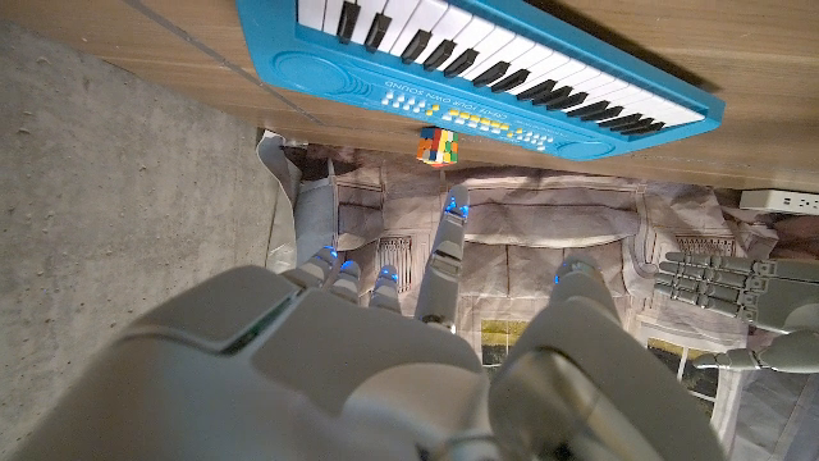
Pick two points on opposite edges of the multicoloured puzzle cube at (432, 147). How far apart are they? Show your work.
Real span ~ 7.4 cm
Opposite edges: (419, 147), (457, 147)
Span in the image = 457 - 419 = 38 px
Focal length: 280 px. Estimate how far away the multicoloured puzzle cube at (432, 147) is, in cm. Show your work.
Depth = focal length * real span / span in the image = 280 * 7.4 / 38 = 54.5 cm
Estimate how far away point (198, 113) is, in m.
0.593
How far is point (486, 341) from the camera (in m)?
0.856
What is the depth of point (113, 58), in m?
0.401
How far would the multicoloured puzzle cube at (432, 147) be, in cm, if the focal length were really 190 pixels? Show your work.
Depth = focal length * real span / span in the image = 190 * 7.4 / 38 = 37.0 cm
